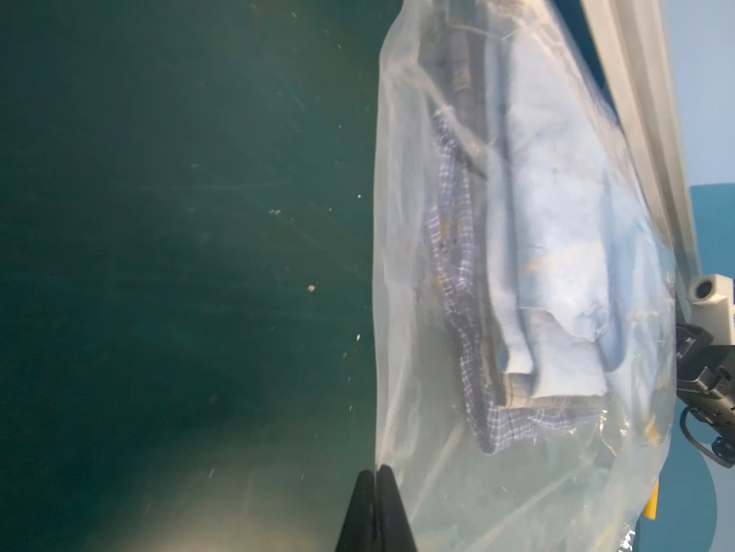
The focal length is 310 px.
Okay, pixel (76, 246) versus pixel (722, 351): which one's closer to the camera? pixel (76, 246)
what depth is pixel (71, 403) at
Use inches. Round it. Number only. 3
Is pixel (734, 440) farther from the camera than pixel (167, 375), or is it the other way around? pixel (734, 440)
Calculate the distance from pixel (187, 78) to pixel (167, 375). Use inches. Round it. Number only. 3
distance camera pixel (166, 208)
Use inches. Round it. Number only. 4
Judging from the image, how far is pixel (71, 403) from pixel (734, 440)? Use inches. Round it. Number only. 20
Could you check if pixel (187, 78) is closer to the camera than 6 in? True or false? True
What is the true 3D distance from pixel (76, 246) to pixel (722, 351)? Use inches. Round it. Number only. 19
